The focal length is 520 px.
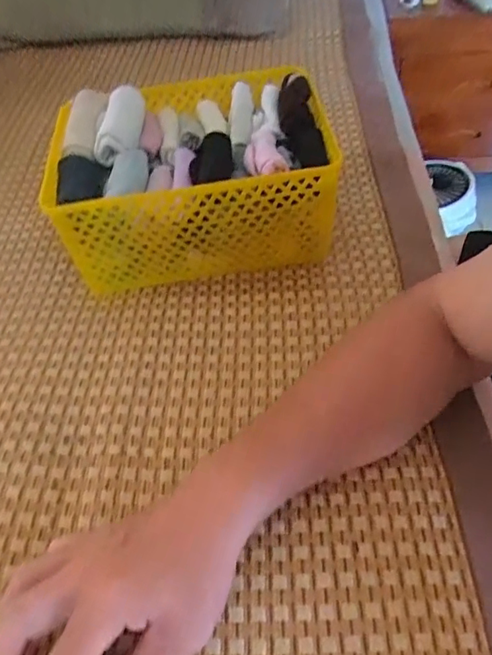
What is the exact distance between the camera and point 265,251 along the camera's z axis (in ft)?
1.704

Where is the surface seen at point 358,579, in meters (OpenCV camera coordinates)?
(0.075, 0.168, 0.348)

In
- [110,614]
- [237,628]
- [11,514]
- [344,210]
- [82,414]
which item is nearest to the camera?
[110,614]

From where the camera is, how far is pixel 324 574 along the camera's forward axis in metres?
0.352

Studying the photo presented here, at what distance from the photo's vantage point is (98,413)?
444mm

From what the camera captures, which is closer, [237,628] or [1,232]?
[237,628]

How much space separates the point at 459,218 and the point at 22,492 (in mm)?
1045

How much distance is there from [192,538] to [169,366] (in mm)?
176

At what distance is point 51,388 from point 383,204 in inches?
15.22

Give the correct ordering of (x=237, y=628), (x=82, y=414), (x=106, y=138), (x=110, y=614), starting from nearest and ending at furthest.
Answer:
(x=110, y=614) → (x=237, y=628) → (x=82, y=414) → (x=106, y=138)

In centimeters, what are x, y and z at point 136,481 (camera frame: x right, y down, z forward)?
(-8.5, 11.9, 40.3)

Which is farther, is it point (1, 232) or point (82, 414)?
point (1, 232)

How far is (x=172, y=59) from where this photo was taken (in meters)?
0.885

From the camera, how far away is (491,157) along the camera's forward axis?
1.248m

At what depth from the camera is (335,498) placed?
387 millimetres

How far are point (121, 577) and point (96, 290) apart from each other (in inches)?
12.19

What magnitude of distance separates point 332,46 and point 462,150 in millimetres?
566

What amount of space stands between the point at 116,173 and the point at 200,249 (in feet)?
0.381

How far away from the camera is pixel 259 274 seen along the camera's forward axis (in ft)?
1.786

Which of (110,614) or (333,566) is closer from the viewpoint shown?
(110,614)

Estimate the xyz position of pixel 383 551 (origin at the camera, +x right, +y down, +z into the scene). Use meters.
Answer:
(0.095, 0.155, 0.360)

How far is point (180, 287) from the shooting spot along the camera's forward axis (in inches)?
21.43

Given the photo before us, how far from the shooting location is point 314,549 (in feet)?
1.190
